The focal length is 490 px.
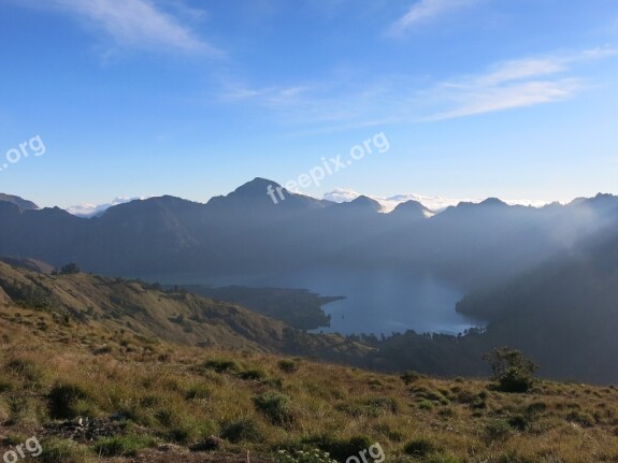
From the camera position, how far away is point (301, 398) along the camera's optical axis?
12.2 metres

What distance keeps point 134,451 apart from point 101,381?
138 inches

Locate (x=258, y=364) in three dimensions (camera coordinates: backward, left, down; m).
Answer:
(-16.59, 1.60, 4.37)

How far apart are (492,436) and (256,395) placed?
5.18m

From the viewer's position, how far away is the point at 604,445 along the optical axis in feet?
30.5

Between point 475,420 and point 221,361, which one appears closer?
point 475,420

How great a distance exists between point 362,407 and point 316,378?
358cm

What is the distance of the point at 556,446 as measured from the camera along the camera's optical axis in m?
8.42

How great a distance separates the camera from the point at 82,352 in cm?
1504

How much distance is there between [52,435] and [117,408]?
1719 mm

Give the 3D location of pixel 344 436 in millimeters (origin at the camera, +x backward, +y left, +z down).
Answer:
(-7761, -576, 3180)

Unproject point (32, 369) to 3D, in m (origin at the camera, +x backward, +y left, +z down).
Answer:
(-9.93, 5.18, 2.59)

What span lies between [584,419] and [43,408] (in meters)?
13.0

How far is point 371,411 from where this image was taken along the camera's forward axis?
1168cm

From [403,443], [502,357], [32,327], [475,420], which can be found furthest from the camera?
[502,357]

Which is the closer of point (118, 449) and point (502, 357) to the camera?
point (118, 449)

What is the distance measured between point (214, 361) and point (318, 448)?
8.99m

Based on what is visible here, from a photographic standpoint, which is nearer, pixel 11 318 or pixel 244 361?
pixel 244 361

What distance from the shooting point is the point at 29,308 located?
28298 mm

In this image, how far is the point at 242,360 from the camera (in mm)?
16963

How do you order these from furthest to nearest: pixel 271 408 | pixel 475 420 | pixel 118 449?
1. pixel 475 420
2. pixel 271 408
3. pixel 118 449

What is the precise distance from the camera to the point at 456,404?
15.4 meters

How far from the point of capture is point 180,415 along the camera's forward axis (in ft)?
27.7
